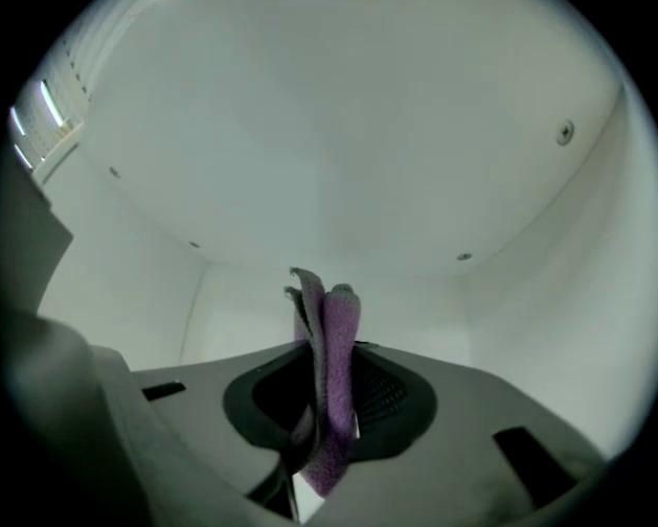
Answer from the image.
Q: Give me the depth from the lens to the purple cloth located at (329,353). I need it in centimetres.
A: 9 cm.
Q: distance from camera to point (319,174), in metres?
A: 0.08 m.
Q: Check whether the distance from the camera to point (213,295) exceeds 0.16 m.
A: Yes.
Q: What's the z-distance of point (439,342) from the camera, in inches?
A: 6 in.
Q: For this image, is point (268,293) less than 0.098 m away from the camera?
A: No.
